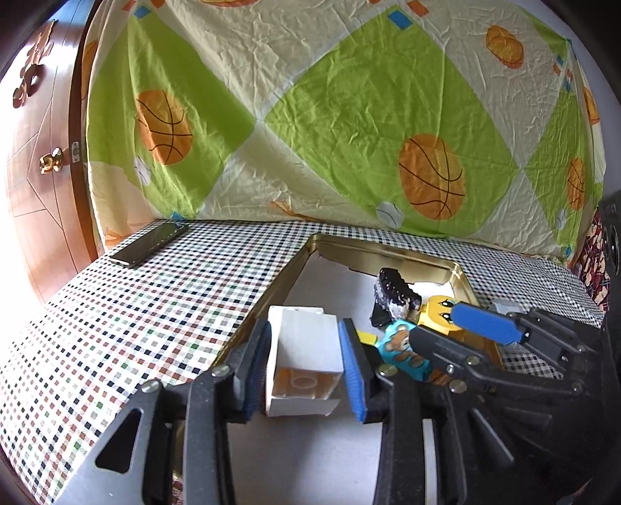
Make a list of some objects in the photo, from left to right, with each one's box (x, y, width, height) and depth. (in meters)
black smartphone: [109, 222, 80, 46], 0.318 m
gold metal tray: [215, 234, 288, 134], 0.297 m
yellow toy: [357, 330, 21, 16], 0.172 m
black and white figurine: [371, 268, 51, 59], 0.198 m
blue bear toy: [375, 320, 57, 61], 0.153 m

